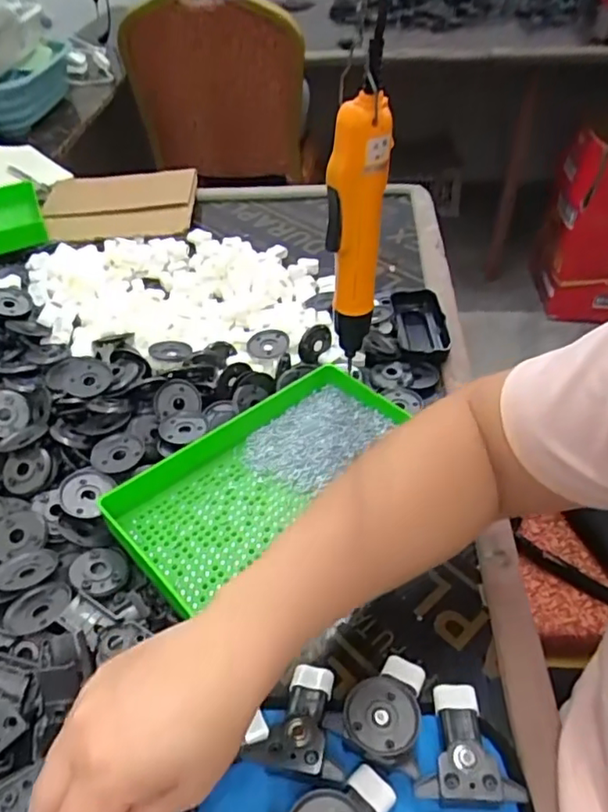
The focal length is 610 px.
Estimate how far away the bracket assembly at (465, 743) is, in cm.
34.9
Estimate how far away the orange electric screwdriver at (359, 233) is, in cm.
44.6
